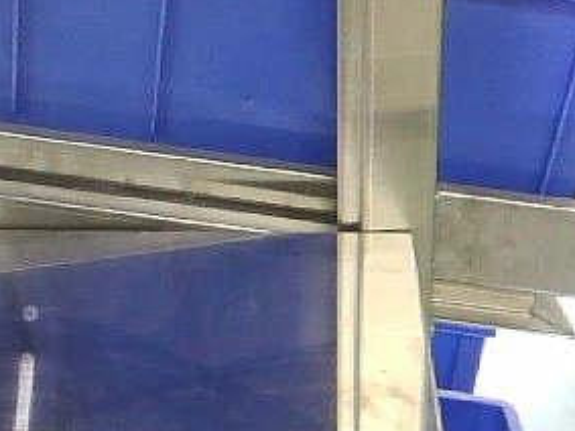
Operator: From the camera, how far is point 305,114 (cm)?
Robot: 73.3 centimeters
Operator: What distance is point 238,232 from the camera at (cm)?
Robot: 68.0 centimeters
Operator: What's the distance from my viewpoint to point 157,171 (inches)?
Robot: 27.7 inches
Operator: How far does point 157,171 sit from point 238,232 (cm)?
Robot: 7.4 centimeters
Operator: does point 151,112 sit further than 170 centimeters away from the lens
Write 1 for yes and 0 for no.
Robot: 0
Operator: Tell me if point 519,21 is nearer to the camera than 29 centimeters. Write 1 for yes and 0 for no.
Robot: 0
